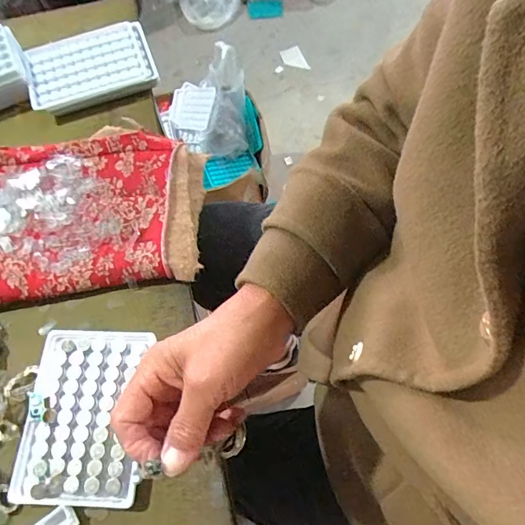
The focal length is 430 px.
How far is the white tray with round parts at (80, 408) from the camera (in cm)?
34.1
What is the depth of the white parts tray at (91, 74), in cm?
48.3
